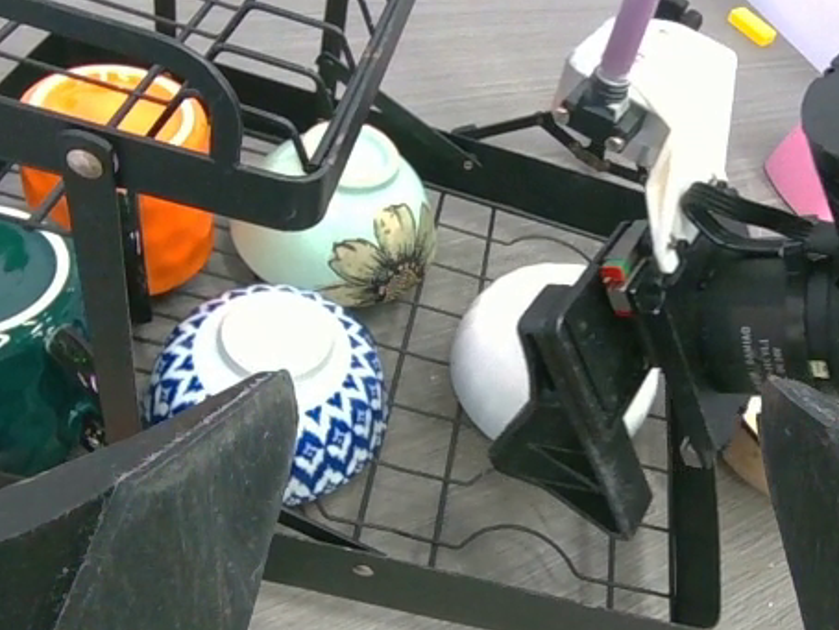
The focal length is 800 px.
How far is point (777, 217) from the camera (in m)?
0.271
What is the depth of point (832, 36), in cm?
88.4
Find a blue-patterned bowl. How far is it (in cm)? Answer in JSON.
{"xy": [270, 327], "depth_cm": 35.9}
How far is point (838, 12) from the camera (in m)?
0.873
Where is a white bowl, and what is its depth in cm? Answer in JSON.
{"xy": [488, 350], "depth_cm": 40.8}
